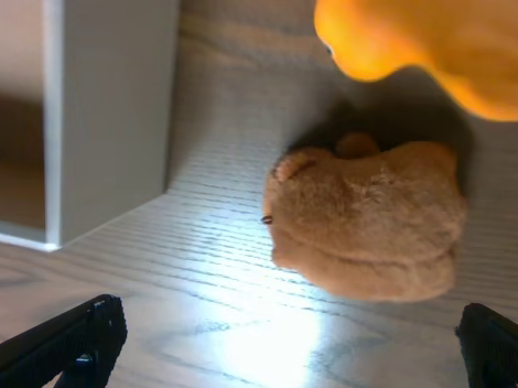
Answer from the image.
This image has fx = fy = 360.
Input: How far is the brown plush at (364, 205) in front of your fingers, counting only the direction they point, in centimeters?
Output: Approx. 7.3cm
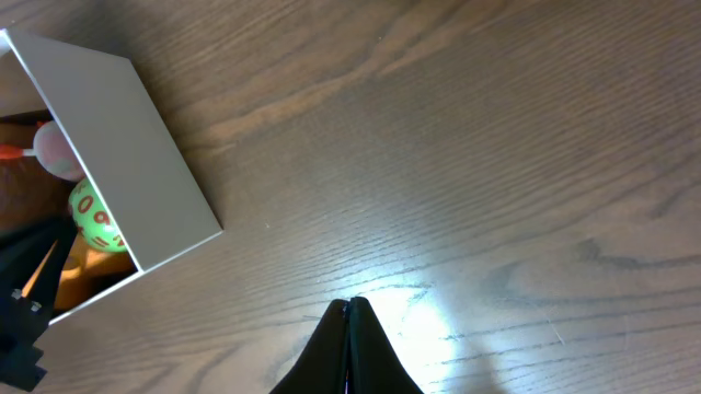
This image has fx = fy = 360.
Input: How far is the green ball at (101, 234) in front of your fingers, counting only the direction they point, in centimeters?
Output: Approx. 15.2cm
